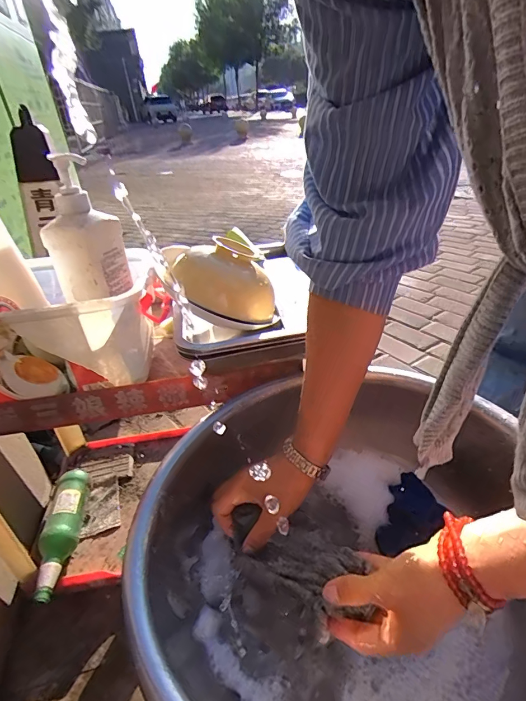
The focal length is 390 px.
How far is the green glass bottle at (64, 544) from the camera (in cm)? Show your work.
Edge pixels: (78, 469), (41, 603)
Real span ≈ 27.9 cm
Span in the image = √((78 - 41)² + (603 - 469)²) = 139 px
Depth = focal length · real span / span in the image = 390 · 27.9 / 139 = 78.3 cm
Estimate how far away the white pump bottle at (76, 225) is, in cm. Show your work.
Edge pixels: (65, 152), (94, 300)
Real span ≈ 20.7 cm
Span in the image = √((94 - 65)² + (300 - 152)²) = 151 px
Depth = focal length · real span / span in the image = 390 · 20.7 / 151 = 53.5 cm
